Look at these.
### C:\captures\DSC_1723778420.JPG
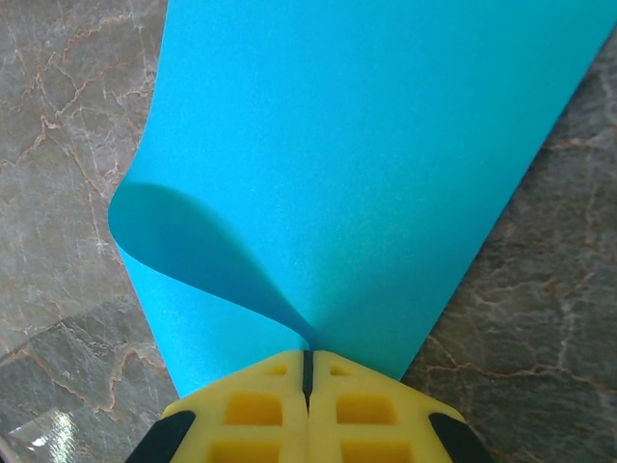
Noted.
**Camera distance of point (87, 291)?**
~0.154 m

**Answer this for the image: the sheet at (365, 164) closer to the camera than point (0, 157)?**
yes

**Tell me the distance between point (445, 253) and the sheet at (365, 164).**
~0.023 m

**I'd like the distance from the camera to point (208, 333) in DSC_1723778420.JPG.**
~0.111 m

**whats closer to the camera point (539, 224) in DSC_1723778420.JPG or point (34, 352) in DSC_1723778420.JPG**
point (539, 224) in DSC_1723778420.JPG

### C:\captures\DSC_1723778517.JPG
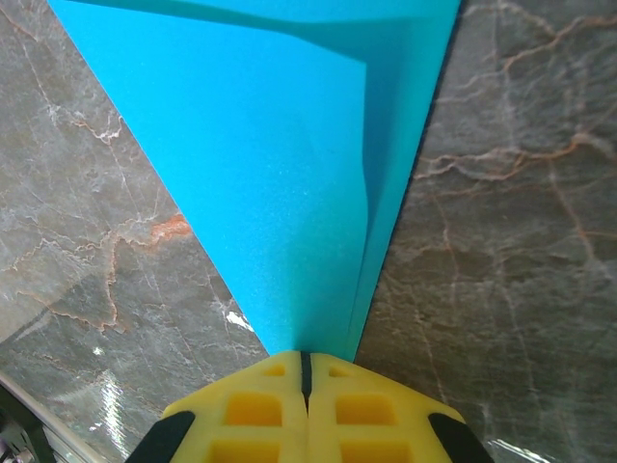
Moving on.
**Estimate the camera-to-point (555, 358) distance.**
~0.061 m

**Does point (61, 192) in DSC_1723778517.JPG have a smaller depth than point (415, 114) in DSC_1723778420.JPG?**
no

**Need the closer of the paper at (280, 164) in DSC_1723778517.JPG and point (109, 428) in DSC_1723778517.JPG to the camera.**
the paper at (280, 164) in DSC_1723778517.JPG

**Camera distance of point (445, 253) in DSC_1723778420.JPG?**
~0.071 m

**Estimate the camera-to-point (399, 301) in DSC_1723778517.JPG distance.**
~0.073 m

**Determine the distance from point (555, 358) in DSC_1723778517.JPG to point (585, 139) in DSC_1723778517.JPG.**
~0.035 m

